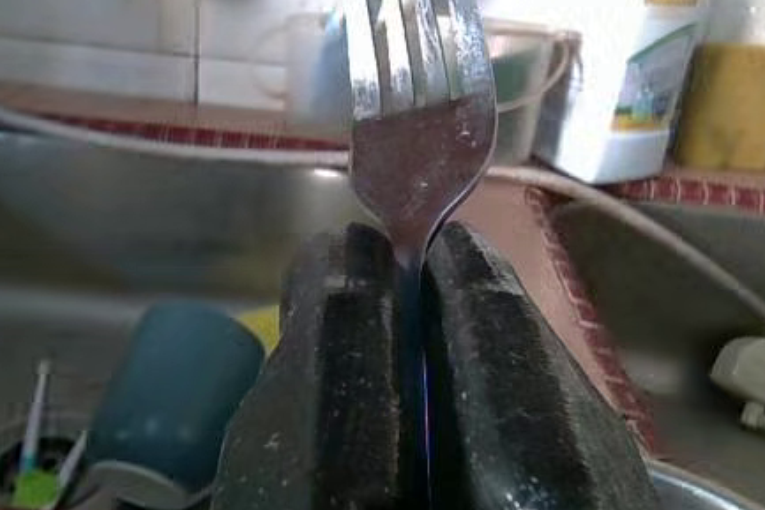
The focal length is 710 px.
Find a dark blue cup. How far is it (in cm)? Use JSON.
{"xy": [159, 390], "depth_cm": 38.3}
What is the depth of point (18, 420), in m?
0.459
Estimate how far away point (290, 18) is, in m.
0.528
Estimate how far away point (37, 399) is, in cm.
46.5
